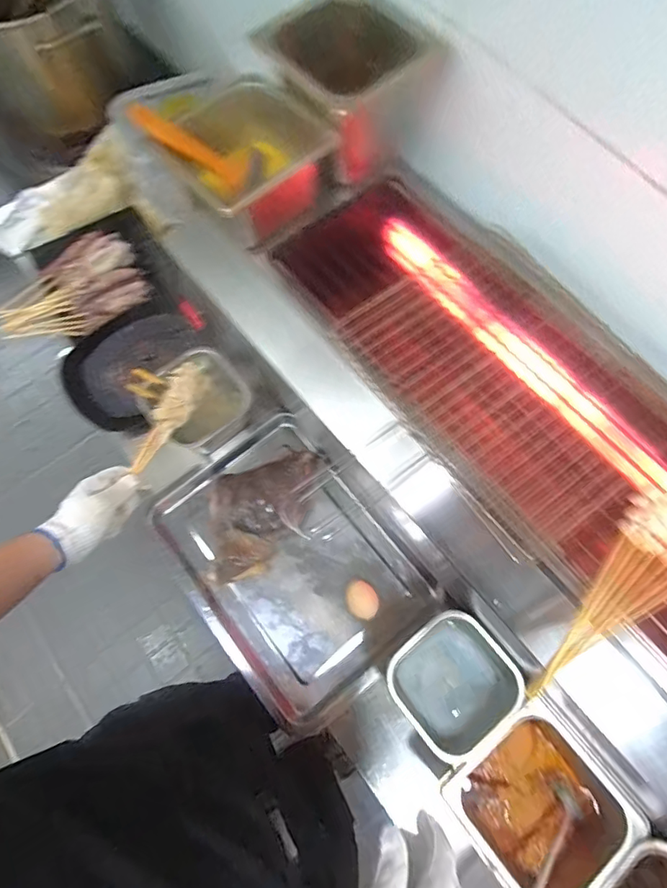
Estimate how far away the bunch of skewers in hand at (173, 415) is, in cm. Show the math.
Edge pixels: (139, 369), (139, 475)
True span ≈ 14.3 cm
Span in pixels = 475 − 369 = 106 px
Focal length ≈ 490 px
Depth = focal length × true span ÷ span in pixels = 490 × 14.3 ÷ 106 = 66.1 cm
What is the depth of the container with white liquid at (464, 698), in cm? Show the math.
Edge pixels: (410, 638), (493, 730)
True span ≈ 15.4 cm
Span in pixels = √((493 − 410)² + (730 − 638)²) = 124 px
Depth = focal length × true span ÷ span in pixels = 490 × 15.4 ÷ 124 = 60.9 cm
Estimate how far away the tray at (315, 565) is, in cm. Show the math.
Edge pixels: (191, 475), (371, 685)
True span ≈ 39.6 cm
Span in pixels = √((371 − 191)² + (685 − 475)²) = 277 px
Depth = focal length × true span ÷ span in pixels = 490 × 39.6 ÷ 277 = 70.1 cm
